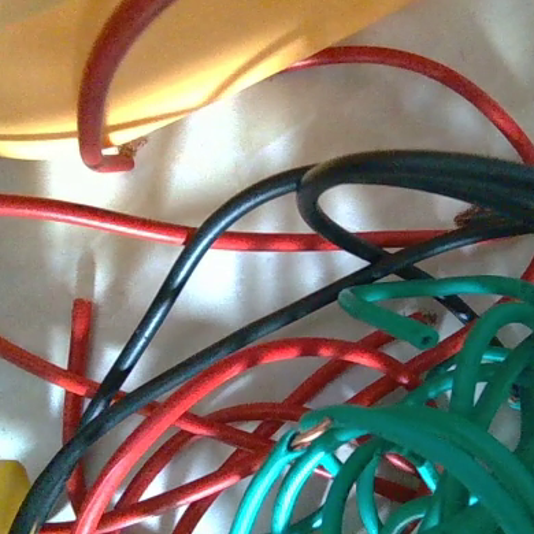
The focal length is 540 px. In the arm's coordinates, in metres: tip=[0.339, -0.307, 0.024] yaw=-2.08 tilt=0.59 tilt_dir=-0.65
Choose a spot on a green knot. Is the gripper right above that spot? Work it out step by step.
Green knot: pixel (520, 499)
Spot straight below the gripper: (296, 494)
Gap right in the picture: about 0.024 m
Gap up in the picture: about 0.006 m
Picture right, in the arm's axes = (cos(yaw), sin(yaw)) = (cos(-2.08), sin(-2.08)) = (-0.487, -0.873)
Picture up, in the arm's axes = (-sin(yaw), cos(yaw)) = (0.873, -0.487)
Move = gap right * picture right + gap up * picture up = 0.024 * (-0.487, -0.873) + 0.006 * (0.873, -0.487) = (-0.006, -0.024) m
New position = tip + move = (0.339, -0.307) + (-0.006, -0.024) = (0.333, -0.331) m
Distance to move = sqrt((-0.006)^2 + (-0.024)^2) = 0.025 m
Lined up (within 0.02 m)? 0.025 >= 0.02, so no
